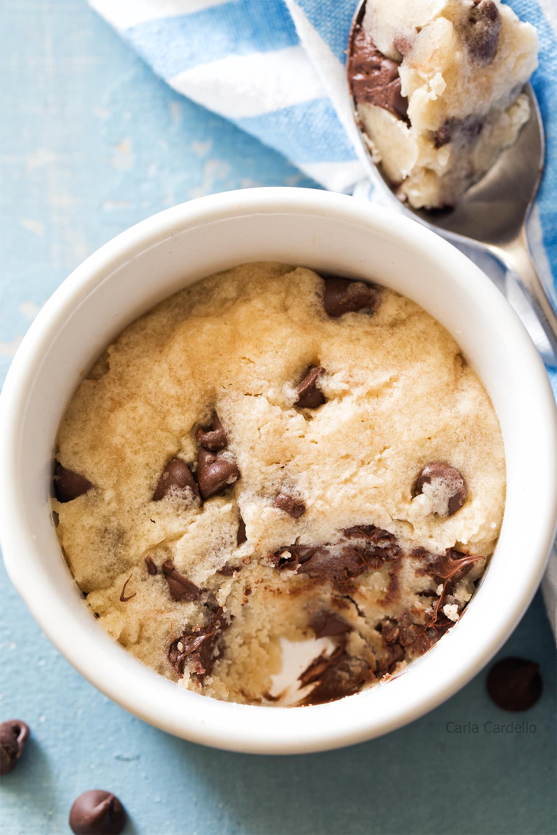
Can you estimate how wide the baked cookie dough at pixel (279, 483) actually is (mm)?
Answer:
Approximately 75 mm.
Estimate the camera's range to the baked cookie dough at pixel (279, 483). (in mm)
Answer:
Approximately 173 mm.
